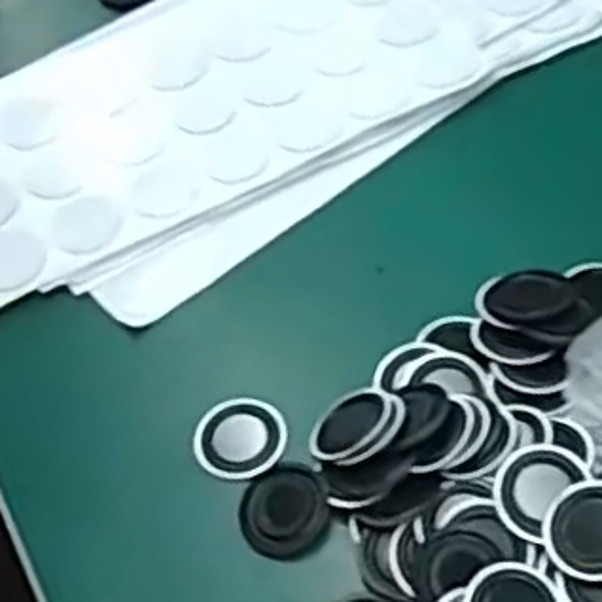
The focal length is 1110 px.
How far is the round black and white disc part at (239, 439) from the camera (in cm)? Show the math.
Opposite edges: (192, 439), (288, 439)
True span: about 4.2 cm
Span in the image = 288 - 192 = 96 px
Depth = focal length * true span / span in the image = 1110 * 4.2 / 96 = 48.6 cm
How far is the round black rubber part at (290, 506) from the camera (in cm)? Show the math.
Opposite edges: (285, 463), (285, 561)
True span: about 4.0 cm
Span in the image = 561 - 463 = 98 px
Depth = focal length * true span / span in the image = 1110 * 4.0 / 98 = 45.3 cm
